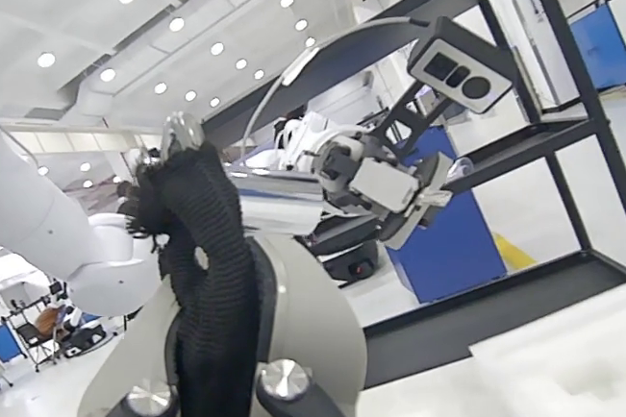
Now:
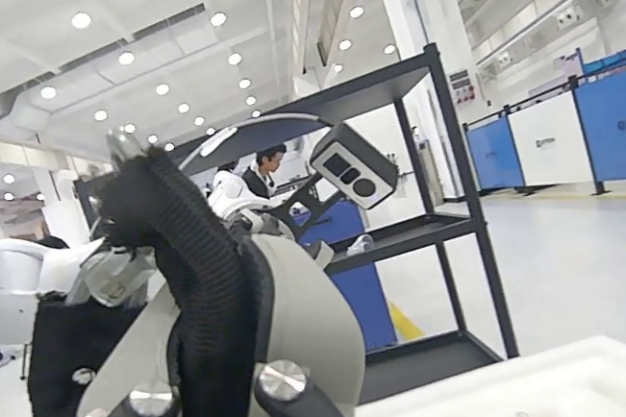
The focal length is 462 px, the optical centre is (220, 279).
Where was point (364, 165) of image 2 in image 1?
[475, 61]
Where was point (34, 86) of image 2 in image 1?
[93, 72]
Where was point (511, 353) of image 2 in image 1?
out of view
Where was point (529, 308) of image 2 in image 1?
out of view
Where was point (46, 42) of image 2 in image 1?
[98, 25]
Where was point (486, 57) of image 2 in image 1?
out of view
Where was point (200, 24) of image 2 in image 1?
out of view
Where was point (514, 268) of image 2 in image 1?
out of view
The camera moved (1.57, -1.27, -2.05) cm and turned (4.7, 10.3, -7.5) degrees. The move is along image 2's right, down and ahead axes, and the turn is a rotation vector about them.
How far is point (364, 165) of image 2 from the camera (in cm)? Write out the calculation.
In image 1: (475, 61)
Lens distortion: too large to triangulate
Depth ≈ 34.2 cm
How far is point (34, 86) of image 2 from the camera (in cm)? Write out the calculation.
In image 1: (93, 72)
Lens distortion: small
Corrected for the turn = (93, 72) rotated by (-4.7, -10.3, 7.5) degrees = (32, 84)
Shift in x = 32 - 34 = -2 px, too small to triangulate
Depth ≈ 632.2 cm
